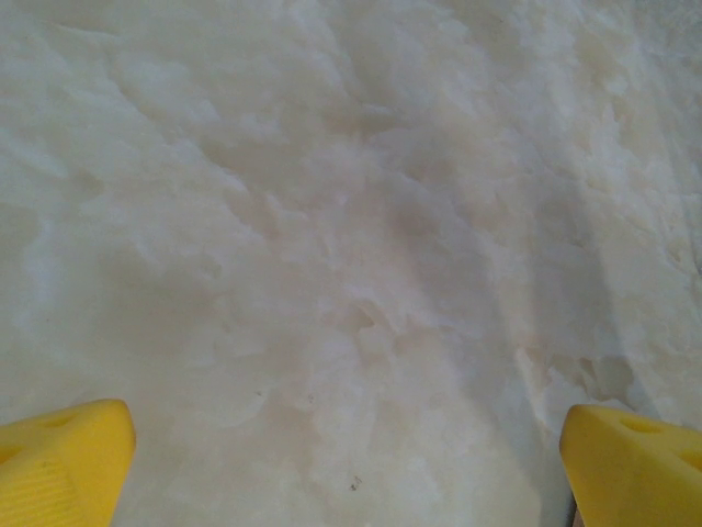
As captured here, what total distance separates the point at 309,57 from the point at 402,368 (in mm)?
156

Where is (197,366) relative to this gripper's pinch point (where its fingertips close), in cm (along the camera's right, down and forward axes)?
(-5.6, 0.3, 6.8)

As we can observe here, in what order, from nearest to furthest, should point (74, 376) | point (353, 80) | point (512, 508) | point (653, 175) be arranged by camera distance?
1. point (74, 376)
2. point (512, 508)
3. point (353, 80)
4. point (653, 175)

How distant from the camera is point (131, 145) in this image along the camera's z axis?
0.567ft

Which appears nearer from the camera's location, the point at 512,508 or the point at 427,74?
the point at 512,508

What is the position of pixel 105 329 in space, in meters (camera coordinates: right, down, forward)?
(-0.086, 0.023, 0.154)

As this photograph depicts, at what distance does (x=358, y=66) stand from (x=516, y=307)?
0.15m

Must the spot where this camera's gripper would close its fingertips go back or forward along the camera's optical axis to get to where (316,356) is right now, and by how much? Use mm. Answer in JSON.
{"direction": "forward", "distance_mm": 85}

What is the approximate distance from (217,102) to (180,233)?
0.06 meters

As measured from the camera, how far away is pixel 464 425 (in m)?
0.20

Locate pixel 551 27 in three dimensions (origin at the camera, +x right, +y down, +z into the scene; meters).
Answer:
(0.140, -0.161, 0.288)

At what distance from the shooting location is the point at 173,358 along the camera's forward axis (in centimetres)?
16.0

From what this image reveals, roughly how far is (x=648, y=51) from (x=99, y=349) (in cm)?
41.1

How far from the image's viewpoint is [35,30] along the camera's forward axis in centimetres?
17.0

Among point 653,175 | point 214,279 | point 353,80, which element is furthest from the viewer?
point 653,175

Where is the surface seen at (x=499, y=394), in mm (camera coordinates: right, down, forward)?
(75, 61, 207)

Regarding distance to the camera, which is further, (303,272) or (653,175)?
(653,175)

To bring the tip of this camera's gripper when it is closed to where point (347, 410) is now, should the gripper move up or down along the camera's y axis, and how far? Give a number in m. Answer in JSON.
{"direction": "down", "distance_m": 0.025}

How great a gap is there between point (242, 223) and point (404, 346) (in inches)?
3.50

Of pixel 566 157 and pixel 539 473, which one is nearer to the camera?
pixel 539 473

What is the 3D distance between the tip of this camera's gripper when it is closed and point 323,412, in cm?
8.5

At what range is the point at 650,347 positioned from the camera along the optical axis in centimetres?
25.1

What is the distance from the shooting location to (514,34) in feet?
0.90

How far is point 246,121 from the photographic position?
0.19m

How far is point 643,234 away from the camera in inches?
10.73

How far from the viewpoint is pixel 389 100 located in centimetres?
22.5

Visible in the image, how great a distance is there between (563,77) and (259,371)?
0.875 feet
